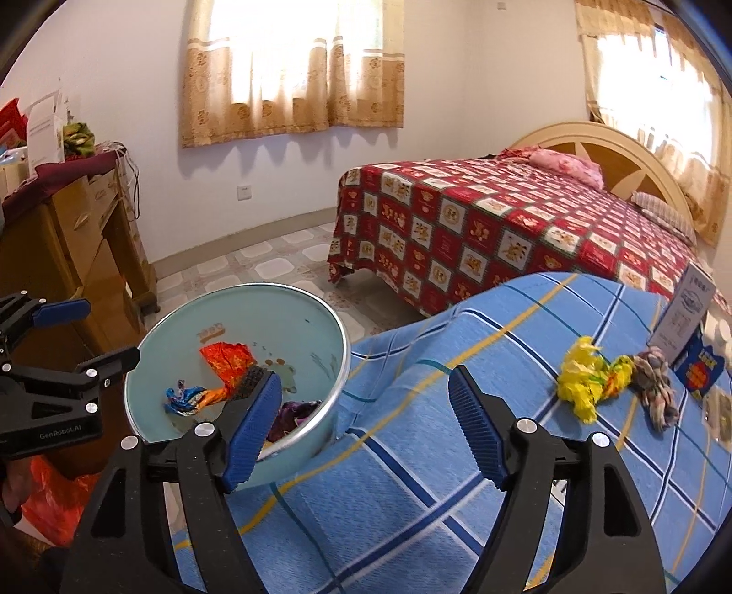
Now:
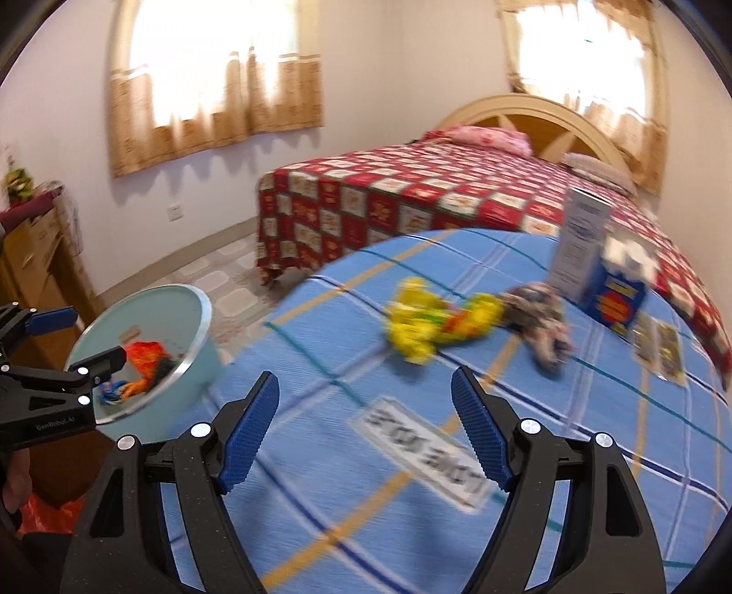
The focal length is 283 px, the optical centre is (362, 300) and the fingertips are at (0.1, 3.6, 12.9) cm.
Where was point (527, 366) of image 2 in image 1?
[643, 425]
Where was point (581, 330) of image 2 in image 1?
[677, 395]
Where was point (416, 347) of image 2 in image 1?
[591, 409]
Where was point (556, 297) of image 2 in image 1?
[665, 362]
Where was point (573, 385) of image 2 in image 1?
[671, 446]
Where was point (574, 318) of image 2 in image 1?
[673, 383]
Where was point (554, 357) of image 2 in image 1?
[664, 420]
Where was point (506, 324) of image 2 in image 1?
[630, 384]
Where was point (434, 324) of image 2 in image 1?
[600, 386]
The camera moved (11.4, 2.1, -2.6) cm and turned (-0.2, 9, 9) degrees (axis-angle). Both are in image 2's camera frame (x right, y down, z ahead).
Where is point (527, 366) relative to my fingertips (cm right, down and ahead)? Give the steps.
In image 1: (643, 425)
Lens distortion: too large to triangulate
Estimated depth ≈ 20.6 cm
Right of the camera ≈ 14.1 cm
Down from the camera ≈ 5.7 cm
Offset = (right, down, depth) − fingertips = (14.1, 5.7, 20.6) − (0.1, 3.6, 12.9) = (14.0, 2.1, 7.7) cm
Would closing now pinch that exact spot? no
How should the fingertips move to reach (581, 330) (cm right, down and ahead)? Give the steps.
In image 1: (677, 395)
Lens distortion: too large to triangulate
Estimated depth ≈ 23.2 cm
Right of the camera ≈ 23.2 cm
Down from the camera ≈ 3.2 cm
Offset = (right, down, depth) − fingertips = (23.2, 3.2, 23.2) − (0.1, 3.6, 12.9) = (23.1, -0.4, 10.3) cm
Would closing now pinch that exact spot? no
